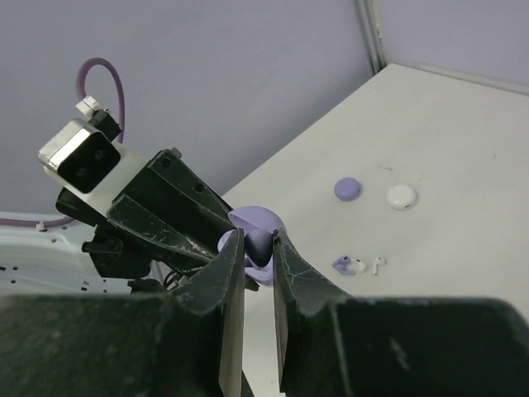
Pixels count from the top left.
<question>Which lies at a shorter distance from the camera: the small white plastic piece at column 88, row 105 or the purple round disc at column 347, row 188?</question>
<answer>the small white plastic piece</answer>
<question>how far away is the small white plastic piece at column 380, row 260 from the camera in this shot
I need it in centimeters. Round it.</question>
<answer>51 cm</answer>
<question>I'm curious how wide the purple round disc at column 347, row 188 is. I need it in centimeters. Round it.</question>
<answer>5 cm</answer>
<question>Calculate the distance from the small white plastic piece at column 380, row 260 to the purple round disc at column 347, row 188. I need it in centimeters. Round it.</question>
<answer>16 cm</answer>
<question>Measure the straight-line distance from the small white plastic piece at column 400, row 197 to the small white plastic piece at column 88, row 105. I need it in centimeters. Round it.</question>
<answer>49 cm</answer>
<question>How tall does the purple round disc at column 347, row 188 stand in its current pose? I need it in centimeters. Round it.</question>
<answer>2 cm</answer>
